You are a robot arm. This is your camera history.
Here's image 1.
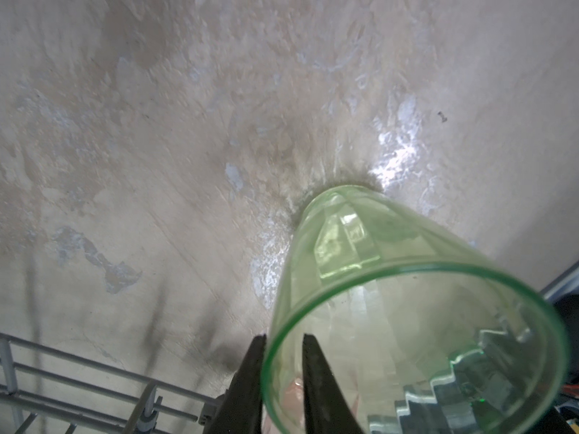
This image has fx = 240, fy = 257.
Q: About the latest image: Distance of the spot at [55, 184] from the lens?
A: 14.6 cm
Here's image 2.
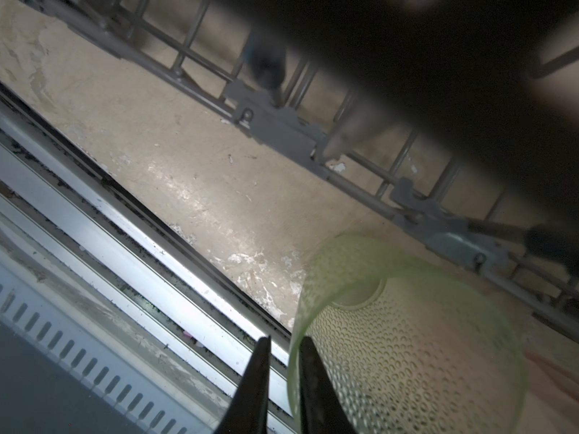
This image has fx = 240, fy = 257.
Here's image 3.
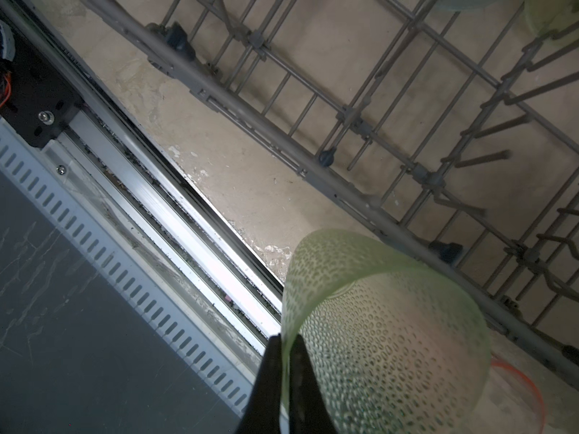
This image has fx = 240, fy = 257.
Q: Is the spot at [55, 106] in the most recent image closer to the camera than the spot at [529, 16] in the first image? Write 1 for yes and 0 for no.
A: 0
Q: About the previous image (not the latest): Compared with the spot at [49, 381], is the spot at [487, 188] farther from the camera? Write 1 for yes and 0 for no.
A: 0
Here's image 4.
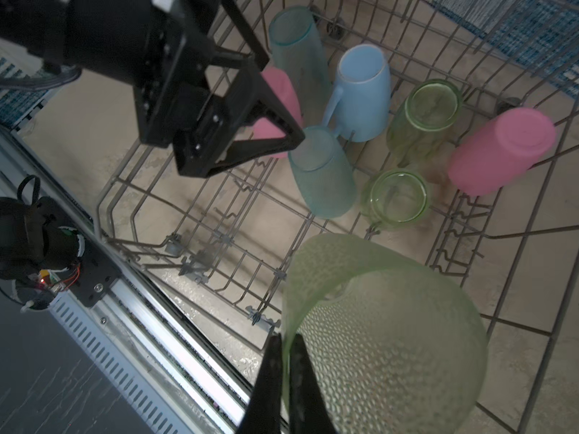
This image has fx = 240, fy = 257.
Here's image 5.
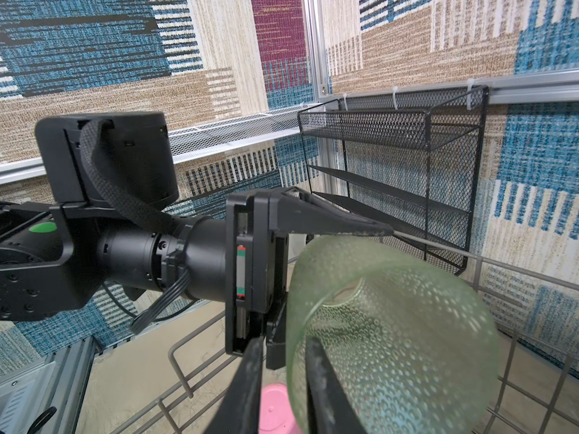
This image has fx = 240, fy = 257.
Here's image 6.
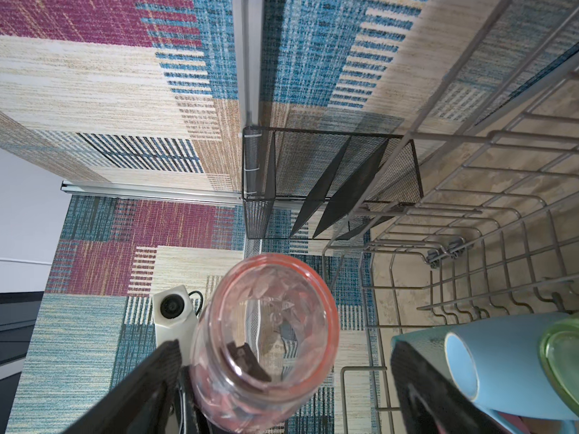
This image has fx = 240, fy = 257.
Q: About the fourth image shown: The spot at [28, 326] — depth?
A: 38.8 cm
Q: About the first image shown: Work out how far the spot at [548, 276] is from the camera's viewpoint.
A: 16.3 cm
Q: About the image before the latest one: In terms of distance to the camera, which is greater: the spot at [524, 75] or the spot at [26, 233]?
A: The spot at [524, 75]
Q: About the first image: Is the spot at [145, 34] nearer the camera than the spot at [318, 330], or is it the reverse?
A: The spot at [145, 34]
